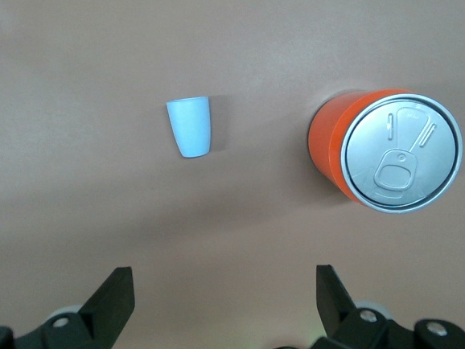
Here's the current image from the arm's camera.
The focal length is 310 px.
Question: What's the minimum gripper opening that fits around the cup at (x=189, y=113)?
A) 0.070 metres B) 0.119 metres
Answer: A

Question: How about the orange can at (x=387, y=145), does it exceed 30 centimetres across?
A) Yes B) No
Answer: B

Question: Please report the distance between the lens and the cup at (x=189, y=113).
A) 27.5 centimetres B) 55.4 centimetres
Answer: B

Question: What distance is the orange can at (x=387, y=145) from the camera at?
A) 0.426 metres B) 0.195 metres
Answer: A

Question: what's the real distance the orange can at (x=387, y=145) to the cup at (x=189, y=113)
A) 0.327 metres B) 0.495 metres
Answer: A

